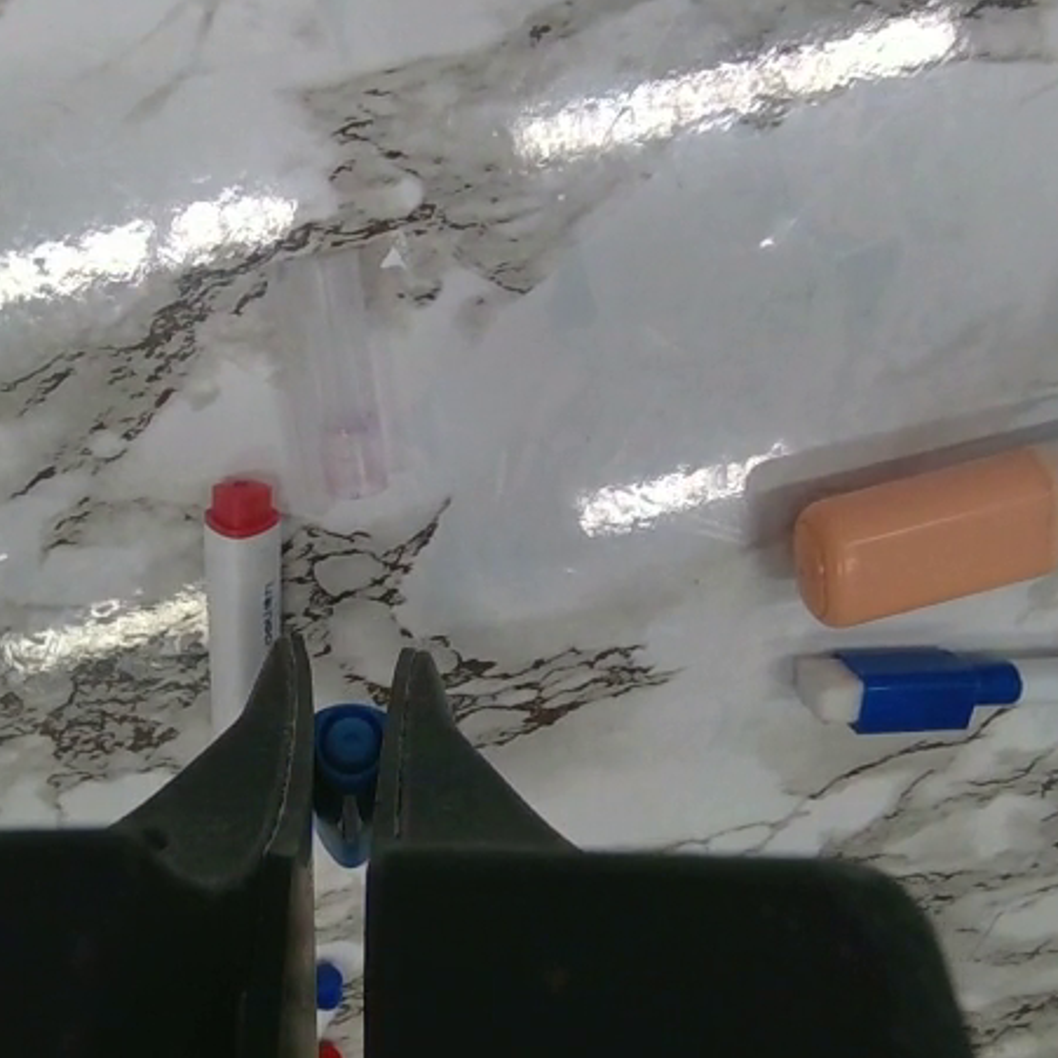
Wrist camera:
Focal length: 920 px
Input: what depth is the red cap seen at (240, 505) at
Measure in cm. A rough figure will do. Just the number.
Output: 16
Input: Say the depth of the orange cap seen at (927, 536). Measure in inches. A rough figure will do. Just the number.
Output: 6
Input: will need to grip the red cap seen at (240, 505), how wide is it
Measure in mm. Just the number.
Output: 12
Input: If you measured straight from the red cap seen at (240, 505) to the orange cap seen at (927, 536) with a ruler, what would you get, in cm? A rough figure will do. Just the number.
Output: 12
